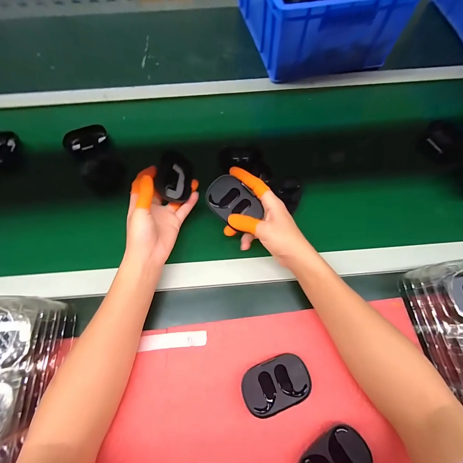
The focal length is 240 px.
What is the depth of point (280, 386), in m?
0.305
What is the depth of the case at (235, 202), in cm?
36.0
